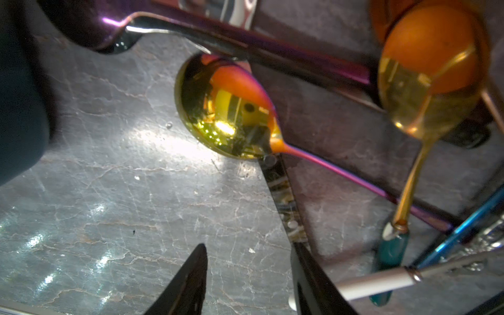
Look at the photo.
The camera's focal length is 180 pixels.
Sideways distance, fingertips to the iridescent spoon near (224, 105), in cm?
1.1 centimetres to the left

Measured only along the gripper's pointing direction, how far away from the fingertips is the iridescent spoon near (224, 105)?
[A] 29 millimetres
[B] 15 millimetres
B

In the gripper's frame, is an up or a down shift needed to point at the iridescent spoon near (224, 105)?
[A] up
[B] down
A

